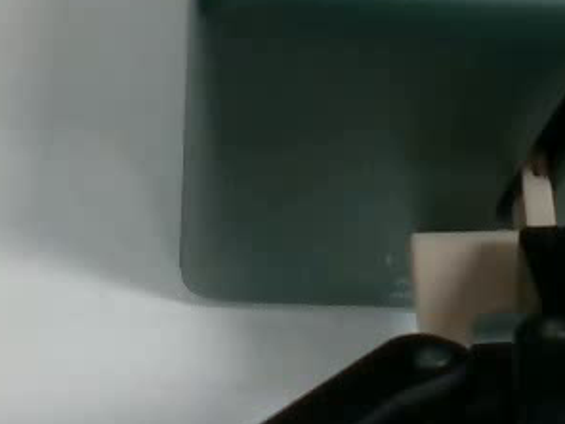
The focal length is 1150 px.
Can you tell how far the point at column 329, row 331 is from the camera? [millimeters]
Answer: The point at column 329, row 331 sits about 317 mm away.
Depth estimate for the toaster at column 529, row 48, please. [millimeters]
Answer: It's roughly 176 mm from the lens.
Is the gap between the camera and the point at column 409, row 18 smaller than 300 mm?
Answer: Yes
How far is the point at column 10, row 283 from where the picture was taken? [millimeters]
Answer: 314 mm from the camera.
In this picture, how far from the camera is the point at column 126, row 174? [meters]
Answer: The camera is 0.328 m from the point at column 126, row 174.
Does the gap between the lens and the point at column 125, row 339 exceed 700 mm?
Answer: No
